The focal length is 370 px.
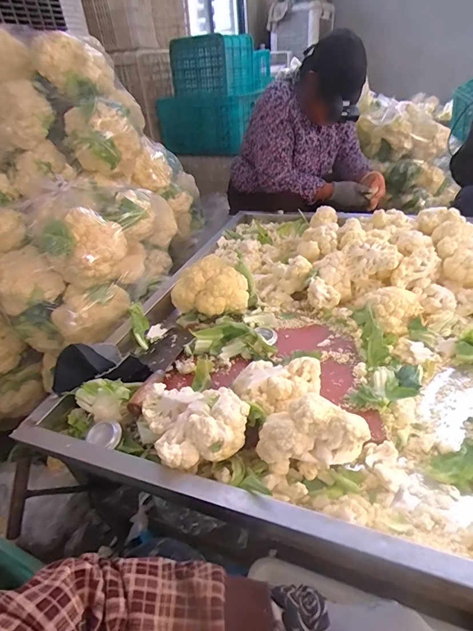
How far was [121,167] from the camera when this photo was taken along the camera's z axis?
1.025 metres

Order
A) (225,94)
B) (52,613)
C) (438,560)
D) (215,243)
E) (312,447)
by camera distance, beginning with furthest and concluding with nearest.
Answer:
(225,94) → (215,243) → (312,447) → (438,560) → (52,613)

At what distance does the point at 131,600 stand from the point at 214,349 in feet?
1.660

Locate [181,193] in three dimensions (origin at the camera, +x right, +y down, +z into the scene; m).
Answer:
(-0.195, -0.431, 1.300)

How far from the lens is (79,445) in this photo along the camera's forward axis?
1.873 feet

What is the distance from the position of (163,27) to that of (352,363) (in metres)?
1.986

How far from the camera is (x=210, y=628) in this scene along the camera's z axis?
30.0 centimetres

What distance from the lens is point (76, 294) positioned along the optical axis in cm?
95.5

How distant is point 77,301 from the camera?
94.8 centimetres

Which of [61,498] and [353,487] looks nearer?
[353,487]

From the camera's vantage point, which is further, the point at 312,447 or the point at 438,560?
the point at 312,447

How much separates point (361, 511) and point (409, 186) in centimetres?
192.3

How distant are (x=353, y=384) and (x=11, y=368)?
3.219 ft

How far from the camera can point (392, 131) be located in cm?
178.0

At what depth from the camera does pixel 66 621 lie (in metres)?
0.261

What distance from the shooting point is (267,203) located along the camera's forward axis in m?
1.447

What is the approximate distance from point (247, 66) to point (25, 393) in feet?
5.505

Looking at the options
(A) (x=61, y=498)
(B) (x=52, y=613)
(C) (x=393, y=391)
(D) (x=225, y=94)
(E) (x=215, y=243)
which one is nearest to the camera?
(B) (x=52, y=613)

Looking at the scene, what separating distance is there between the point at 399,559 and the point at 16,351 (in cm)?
107.3

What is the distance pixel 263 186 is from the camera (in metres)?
1.403

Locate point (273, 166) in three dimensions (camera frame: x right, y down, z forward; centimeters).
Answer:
(13.6, -54.1, 133.9)

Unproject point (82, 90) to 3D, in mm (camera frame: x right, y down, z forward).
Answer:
(-365, -535, 873)

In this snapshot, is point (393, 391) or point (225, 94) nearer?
point (393, 391)
